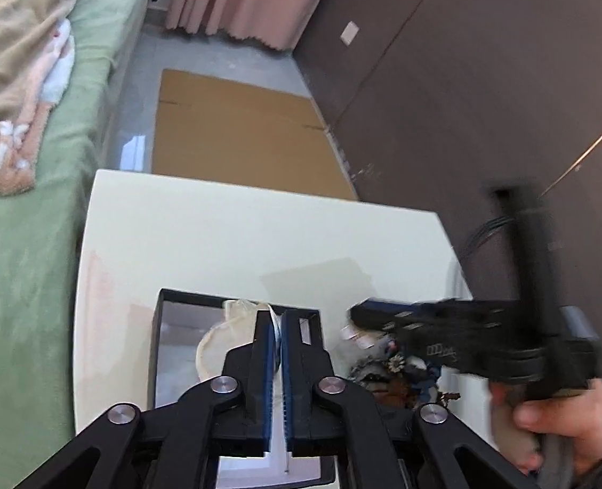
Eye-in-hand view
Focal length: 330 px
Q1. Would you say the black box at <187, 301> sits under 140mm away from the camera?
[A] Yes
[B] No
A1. B

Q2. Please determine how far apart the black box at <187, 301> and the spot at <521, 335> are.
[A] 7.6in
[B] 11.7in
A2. A

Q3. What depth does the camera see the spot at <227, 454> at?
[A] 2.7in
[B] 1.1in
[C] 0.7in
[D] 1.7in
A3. A

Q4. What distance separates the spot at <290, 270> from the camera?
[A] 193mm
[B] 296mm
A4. B

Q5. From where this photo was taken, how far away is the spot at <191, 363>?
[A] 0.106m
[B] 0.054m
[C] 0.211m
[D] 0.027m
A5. C

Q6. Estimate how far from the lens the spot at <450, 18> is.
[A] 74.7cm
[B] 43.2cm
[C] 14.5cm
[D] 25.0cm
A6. A

